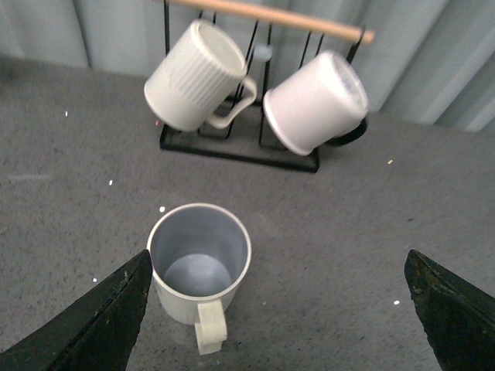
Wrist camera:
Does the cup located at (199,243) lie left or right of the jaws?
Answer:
Left.
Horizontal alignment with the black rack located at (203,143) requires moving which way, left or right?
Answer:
Left.
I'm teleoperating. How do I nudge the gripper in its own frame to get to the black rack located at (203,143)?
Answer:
0.071 m left, 0.091 m down, 0.331 m forward.
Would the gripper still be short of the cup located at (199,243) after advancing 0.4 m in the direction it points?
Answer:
Nope.
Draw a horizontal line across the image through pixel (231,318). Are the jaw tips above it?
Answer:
Yep.
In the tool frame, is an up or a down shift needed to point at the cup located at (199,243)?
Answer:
Down.
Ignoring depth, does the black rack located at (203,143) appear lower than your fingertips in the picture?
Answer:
Nope.
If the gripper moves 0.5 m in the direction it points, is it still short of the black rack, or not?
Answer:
Nope.
